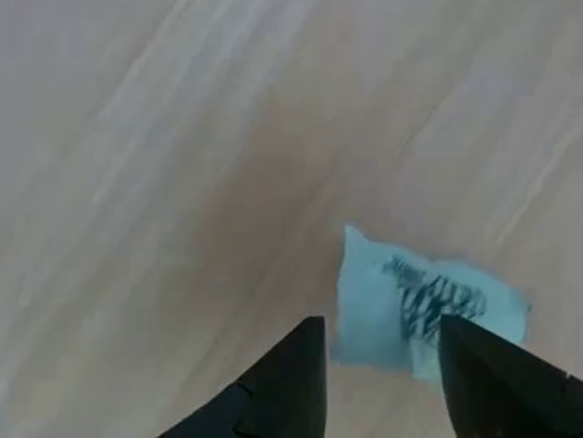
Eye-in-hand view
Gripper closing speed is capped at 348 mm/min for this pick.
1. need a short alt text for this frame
Two dark gripper fingers near a small pale blue-green packet with dark print on a light streaked surface.
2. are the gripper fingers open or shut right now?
They're open, with a gap between them.
3. Tell me the distance between the camera and the sachet at (430, 304). I need it in meters. No need to be exact. Format: JSON
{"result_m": 0.11}
4. How far into the scene is the spot at pixel (0, 201), counting from the camera (meters)? No need to be exact. Format: JSON
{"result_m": 0.10}
5. does the spot at pixel (356, 61) sit further than 0.04 meters away from the lens
Format: JSON
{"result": true}
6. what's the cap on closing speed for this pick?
348 mm/min
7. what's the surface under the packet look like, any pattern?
It's pale beige-grey with blurry diagonal streaks.
